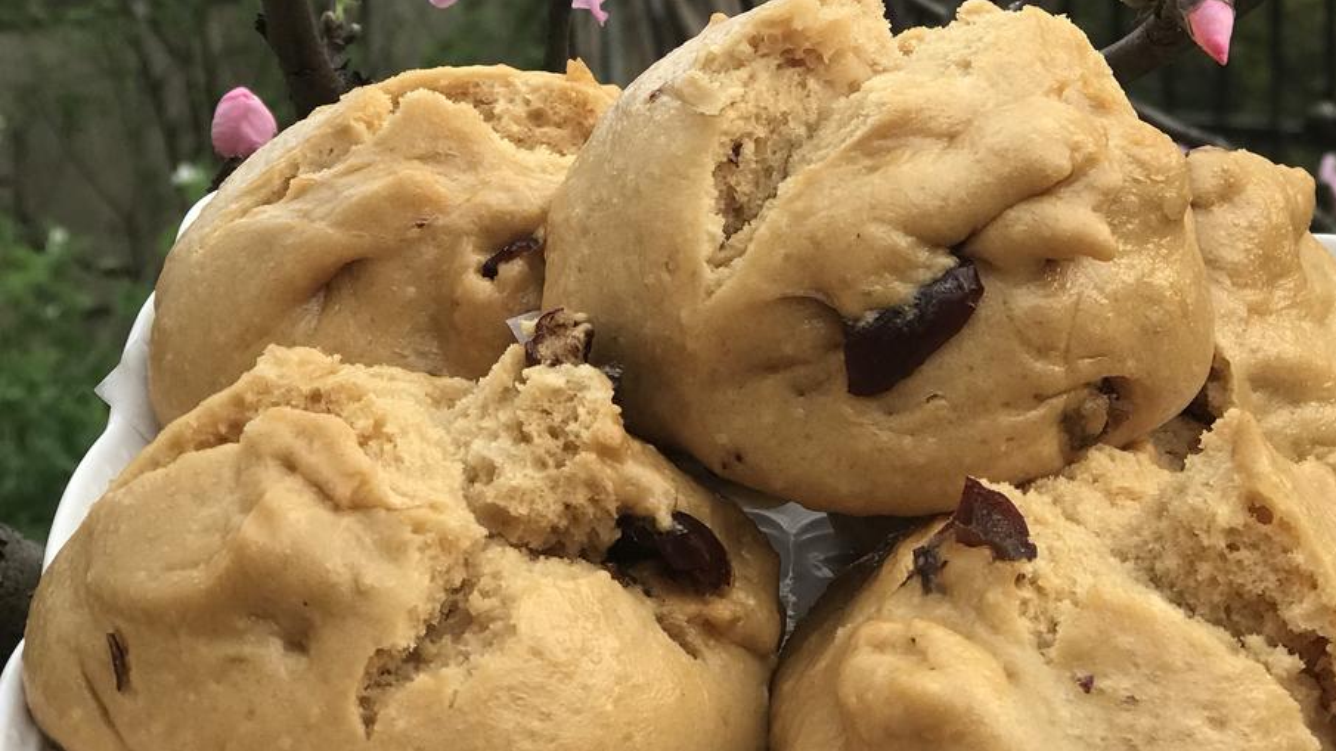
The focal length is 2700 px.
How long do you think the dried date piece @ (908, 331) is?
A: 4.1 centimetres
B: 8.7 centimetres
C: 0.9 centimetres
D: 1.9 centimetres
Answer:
D: 1.9 centimetres
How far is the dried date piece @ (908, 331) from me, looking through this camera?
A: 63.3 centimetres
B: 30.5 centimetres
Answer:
B: 30.5 centimetres
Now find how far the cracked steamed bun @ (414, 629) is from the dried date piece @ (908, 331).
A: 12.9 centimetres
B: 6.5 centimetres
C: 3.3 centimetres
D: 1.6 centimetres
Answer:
B: 6.5 centimetres
